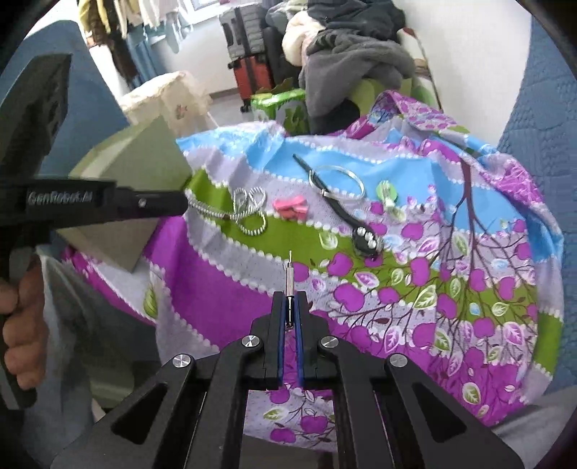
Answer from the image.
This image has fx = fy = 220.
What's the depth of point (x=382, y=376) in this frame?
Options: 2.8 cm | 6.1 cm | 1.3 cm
6.1 cm

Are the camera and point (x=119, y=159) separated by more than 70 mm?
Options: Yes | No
Yes

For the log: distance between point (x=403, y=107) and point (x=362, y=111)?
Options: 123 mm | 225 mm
123 mm

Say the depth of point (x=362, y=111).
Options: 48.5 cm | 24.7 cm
48.5 cm

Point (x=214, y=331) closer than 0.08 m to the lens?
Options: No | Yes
No

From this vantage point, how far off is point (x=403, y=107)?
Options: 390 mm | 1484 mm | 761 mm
390 mm

